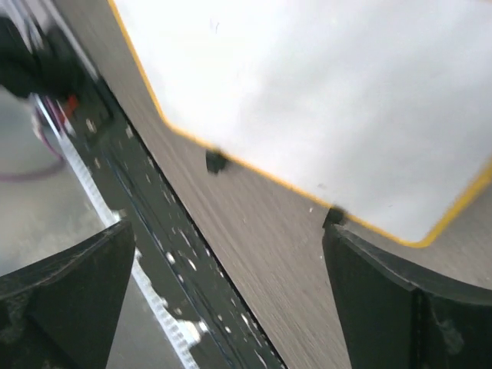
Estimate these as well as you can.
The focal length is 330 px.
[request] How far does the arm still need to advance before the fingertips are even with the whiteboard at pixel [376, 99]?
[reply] 7.9 cm.
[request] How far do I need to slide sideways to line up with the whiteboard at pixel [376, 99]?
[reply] Right: 8.4 cm.
